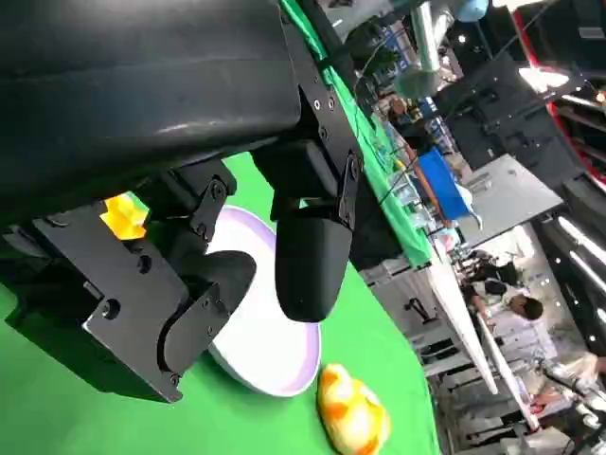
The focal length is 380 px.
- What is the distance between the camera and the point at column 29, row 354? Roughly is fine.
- about 19 centimetres
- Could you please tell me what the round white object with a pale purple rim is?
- It looks like a plate or shallow dish.
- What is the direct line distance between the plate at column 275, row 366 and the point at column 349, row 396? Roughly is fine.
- about 10 centimetres
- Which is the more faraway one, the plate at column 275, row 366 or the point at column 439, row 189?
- the point at column 439, row 189
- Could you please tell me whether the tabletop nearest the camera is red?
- No, it isn't.
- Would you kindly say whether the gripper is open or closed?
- It is open.
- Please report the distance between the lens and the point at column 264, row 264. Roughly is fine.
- about 44 centimetres
